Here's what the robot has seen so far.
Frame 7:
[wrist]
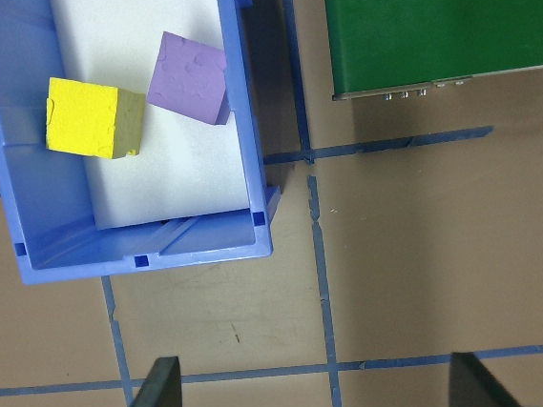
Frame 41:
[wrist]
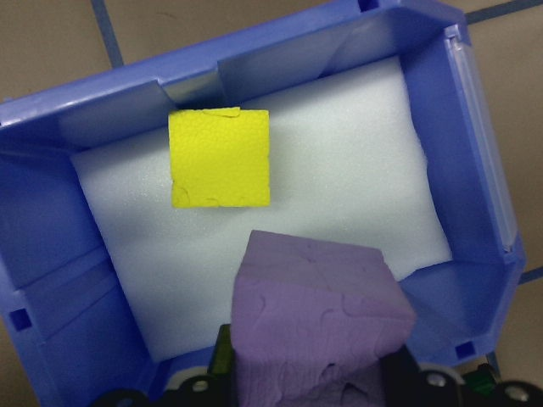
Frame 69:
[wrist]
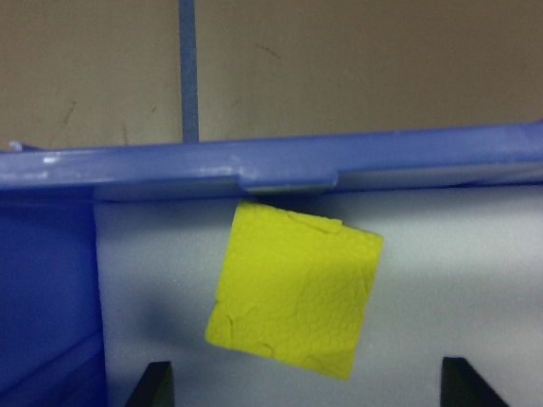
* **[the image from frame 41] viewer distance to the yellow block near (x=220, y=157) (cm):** 23.8
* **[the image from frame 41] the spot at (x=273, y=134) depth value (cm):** 30.0
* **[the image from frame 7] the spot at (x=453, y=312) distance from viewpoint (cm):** 46.3
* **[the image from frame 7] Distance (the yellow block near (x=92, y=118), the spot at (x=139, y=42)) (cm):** 9.7
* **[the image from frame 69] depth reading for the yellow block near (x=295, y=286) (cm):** 17.4
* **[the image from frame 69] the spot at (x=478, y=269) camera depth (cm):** 23.2
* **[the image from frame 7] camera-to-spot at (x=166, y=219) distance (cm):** 43.9
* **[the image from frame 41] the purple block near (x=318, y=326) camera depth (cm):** 12.6
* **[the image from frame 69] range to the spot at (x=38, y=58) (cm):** 27.1
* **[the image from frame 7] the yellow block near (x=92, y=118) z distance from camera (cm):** 37.0
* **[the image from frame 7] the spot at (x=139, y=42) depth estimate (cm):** 41.7
